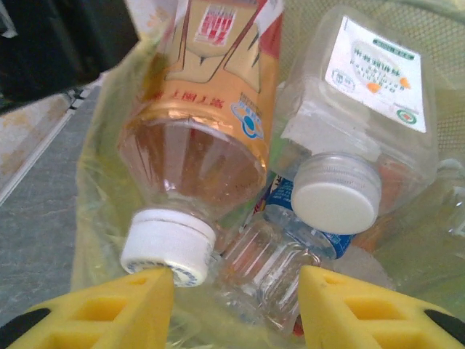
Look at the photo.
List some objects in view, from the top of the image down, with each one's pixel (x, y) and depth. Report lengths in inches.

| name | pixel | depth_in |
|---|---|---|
| clear plastic bottle | [355, 121] | 5.5 |
| orange labeled plastic bottle | [195, 145] | 3.6 |
| clear plastic bottle | [277, 210] | 7.5 |

